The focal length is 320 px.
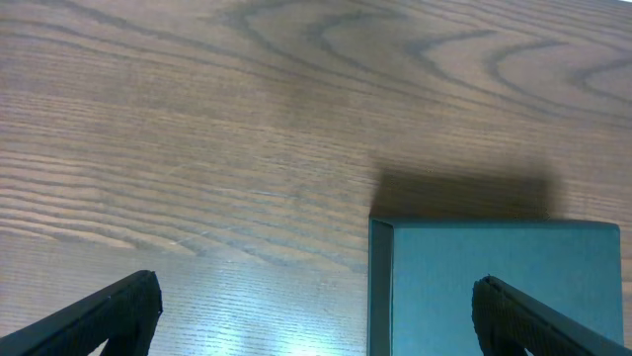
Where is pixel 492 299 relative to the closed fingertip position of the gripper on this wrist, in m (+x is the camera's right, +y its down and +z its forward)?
(0.048, -0.001, -0.010)

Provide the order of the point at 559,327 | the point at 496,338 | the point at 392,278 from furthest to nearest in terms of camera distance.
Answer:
the point at 392,278
the point at 496,338
the point at 559,327

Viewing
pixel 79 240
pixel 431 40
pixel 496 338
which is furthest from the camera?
pixel 431 40

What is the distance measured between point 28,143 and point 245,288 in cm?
26.1

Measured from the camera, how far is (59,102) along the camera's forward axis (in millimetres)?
322

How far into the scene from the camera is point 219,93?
33.6 cm

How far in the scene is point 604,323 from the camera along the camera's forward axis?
0.27m

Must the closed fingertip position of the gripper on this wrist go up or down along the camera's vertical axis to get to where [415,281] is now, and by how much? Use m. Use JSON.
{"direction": "down", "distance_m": 0.049}

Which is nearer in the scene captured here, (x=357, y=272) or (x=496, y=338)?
(x=496, y=338)

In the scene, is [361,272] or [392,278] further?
[361,272]

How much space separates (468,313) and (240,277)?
0.698ft

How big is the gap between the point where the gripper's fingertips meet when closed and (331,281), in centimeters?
25.0

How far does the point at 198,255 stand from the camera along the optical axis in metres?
0.32

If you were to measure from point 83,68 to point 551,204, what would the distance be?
52.5cm

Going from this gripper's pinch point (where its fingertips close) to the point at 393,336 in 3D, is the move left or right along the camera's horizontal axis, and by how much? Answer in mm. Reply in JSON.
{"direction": "right", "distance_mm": 61}

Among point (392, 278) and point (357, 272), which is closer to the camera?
point (392, 278)

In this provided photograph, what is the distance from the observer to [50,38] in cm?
32.5

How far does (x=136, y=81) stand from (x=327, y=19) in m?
0.21

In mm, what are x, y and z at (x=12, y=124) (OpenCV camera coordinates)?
(-306, -54, 317)

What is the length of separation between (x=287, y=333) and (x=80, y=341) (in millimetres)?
290

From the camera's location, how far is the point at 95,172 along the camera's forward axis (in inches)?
12.63

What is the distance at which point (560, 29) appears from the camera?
372mm

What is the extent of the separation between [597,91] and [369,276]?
0.34 m

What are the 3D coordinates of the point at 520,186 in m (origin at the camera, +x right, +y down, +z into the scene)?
(0.226, 0.009, 0.357)

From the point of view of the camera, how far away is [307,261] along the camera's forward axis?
13.10 inches

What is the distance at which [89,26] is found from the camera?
12.95 inches

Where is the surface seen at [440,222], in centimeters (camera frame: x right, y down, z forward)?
(10.3, 3.8, 27.0)
